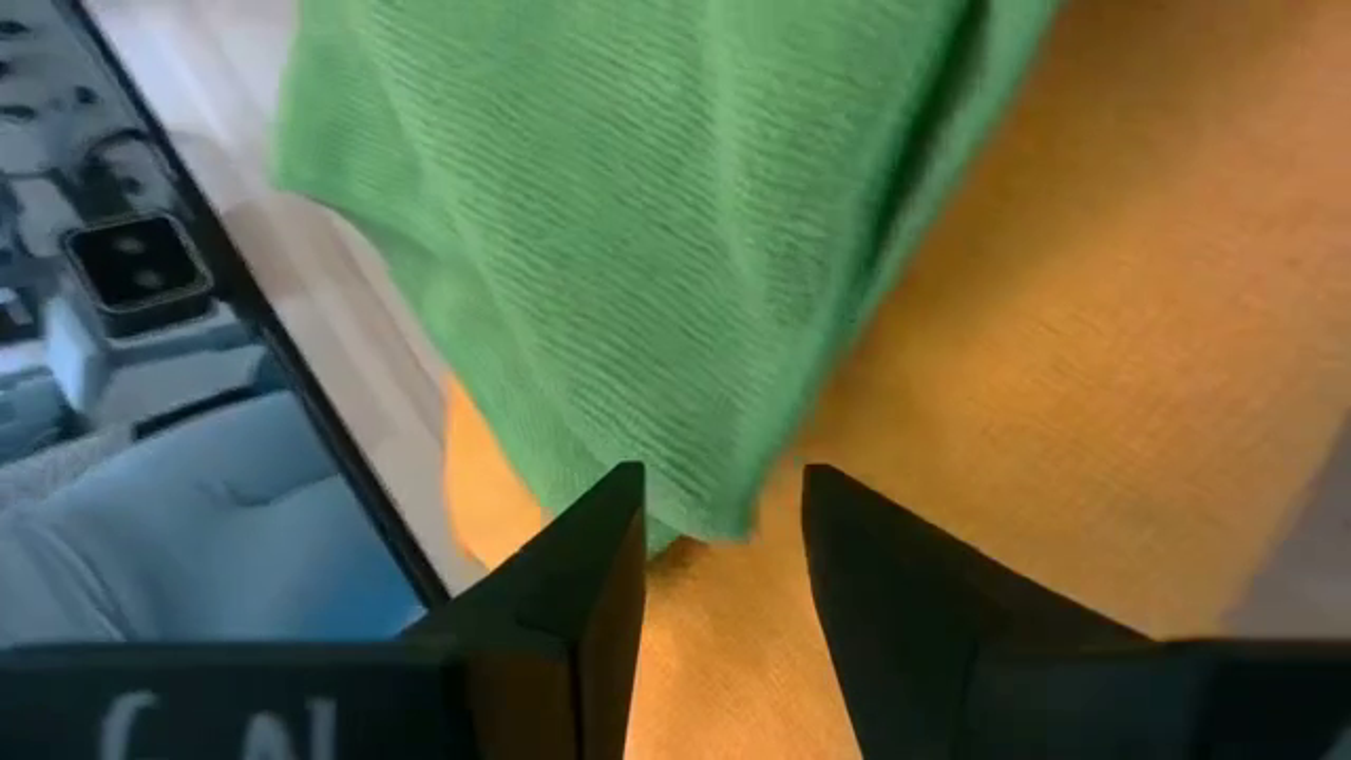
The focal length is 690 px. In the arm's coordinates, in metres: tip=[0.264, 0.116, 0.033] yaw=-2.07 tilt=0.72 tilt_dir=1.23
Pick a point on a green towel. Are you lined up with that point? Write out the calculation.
Green towel: at (708, 497)
Going straight down, the gripper lands at: (774, 473)
Offset right in the image ≈ -0.010 m
Offset up in the image ≈ -0.008 m
Image right, in the arm's axes = (cos(yaw), sin(yaw)) = (cos(-2.07), sin(-2.07)) = (-0.479, -0.878)
Image up, in the arm's axes = (-sin(yaw), cos(yaw)) = (0.878, -0.479)
Move = offset right × image right + offset up × image up = -0.010 × (-0.479, -0.878) + (-0.008) × (0.878, -0.479) = (-0.002, 0.013) m
New position = tip + move = (0.264, 0.116) + (-0.002, 0.013) = (0.262, 0.129) m
Distance to move = √((-0.002)² + 0.013²) = 0.013 m
Lined up (within 0.02 m)? 0.013 < 0.02, so yes
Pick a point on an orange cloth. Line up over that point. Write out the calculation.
Orange cloth: at (1056, 425)
Going straight down, the gripper lands at: (774, 473)
Offset right in the image ≈ 0.039 m
Offset up in the image ≈ 0.021 m
Image right, in the arm's axes = (cos(yaw), sin(yaw)) = (cos(-2.07), sin(-2.07)) = (-0.479, -0.878)
Image up, in the arm's axes = (-sin(yaw), cos(yaw)) = (0.878, -0.479)
Move = offset right × image right + offset up × image up = 0.039 × (-0.479, -0.878) + 0.021 × (0.878, -0.479) = (0.000, -0.044) m
New position = tip + move = (0.264, 0.116) + (0.000, -0.044) = (0.264, 0.072) m
Distance to move = √(0.000² + (-0.044)²) = 0.044 m
Lined up already (within 0.02 m)? 0.044 ≥ 0.02, so no
